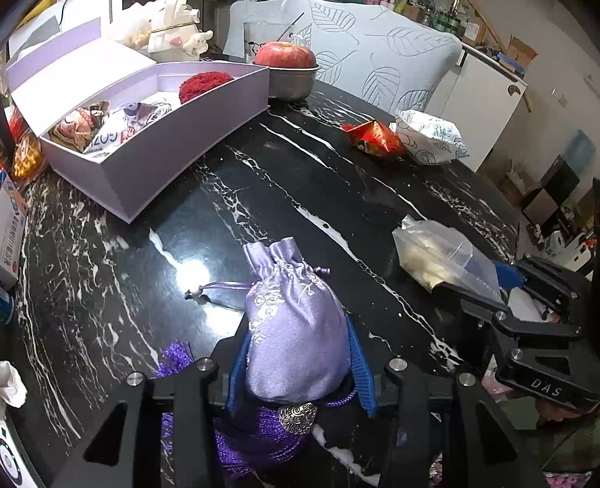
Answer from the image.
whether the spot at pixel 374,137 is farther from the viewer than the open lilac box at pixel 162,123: Yes
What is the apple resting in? The apple is resting in a metal bowl.
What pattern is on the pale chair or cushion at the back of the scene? It has a pattern of outlined leaves.
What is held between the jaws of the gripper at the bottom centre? A light purple drawstring pouch
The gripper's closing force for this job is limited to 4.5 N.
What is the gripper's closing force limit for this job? 4.5 N
